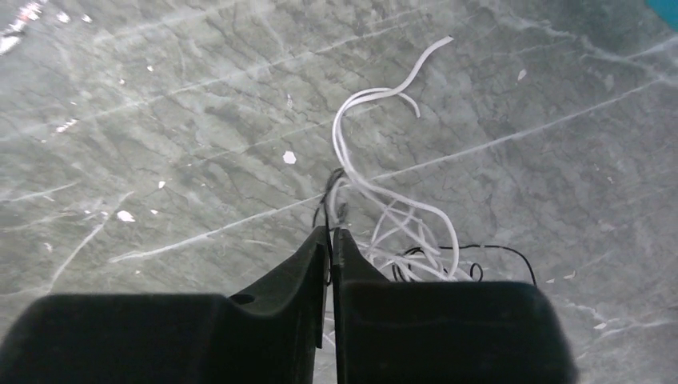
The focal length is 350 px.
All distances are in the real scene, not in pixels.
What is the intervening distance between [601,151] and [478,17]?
0.395ft

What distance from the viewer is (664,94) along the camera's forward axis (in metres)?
0.201

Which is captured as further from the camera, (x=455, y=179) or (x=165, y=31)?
(x=455, y=179)

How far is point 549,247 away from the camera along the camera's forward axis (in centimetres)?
24.2

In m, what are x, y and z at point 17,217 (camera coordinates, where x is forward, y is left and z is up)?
(0.179, 0.171, -0.014)

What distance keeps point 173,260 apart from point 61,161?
76mm

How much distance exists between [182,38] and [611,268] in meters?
0.322

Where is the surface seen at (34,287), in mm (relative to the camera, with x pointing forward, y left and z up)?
(198, 179, -56)

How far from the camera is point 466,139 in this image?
0.195 m

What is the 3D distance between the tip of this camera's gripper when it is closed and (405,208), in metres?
0.075

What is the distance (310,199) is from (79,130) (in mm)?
118

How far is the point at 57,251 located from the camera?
19.0 cm

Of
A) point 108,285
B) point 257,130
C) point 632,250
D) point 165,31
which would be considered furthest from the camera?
point 632,250

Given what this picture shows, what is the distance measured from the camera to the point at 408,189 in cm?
20.5

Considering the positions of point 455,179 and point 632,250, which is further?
point 632,250

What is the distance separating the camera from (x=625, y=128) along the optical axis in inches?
8.15

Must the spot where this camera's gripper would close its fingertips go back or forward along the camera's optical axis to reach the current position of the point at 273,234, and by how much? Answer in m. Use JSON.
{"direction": "forward", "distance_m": 0.056}

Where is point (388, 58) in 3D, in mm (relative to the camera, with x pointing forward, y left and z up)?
(170, -21, 65)

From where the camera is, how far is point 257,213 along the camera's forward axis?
0.647ft

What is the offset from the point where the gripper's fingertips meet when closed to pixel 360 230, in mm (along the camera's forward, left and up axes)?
(63, -15, -5)

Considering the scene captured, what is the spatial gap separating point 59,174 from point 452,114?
0.670 ft

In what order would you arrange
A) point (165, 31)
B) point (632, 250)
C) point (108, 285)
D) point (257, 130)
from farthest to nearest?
point (632, 250) > point (108, 285) > point (257, 130) > point (165, 31)

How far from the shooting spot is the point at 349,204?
203mm

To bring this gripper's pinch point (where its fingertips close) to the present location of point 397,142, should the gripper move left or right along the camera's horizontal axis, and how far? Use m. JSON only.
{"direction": "right", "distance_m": 0.034}

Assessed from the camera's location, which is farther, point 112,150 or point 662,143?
point 662,143

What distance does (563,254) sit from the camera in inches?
9.74

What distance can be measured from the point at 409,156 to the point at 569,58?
0.098 m
